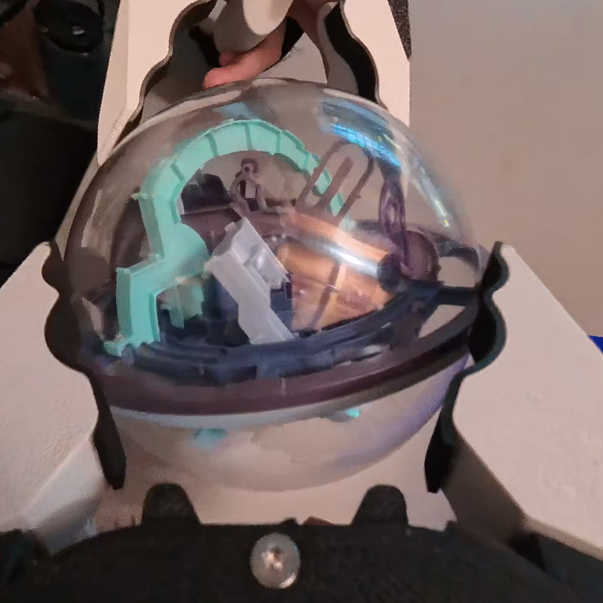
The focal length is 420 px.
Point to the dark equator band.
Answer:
(261, 380)

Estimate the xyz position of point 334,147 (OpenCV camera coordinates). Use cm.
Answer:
(0.9, -4.7, 12.2)

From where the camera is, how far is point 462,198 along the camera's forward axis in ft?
1.10

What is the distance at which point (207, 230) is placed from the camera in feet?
0.36

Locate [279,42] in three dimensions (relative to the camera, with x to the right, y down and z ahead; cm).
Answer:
(-1.3, -14.2, 21.5)

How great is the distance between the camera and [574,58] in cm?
42.1

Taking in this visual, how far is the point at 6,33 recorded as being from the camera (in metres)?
0.72

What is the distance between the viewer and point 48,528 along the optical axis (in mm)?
62

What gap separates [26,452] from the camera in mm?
65

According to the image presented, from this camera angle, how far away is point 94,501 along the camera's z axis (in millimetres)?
72

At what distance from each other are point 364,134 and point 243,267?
5.8 centimetres

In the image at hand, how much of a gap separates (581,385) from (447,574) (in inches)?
1.87

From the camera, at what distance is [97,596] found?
48 mm
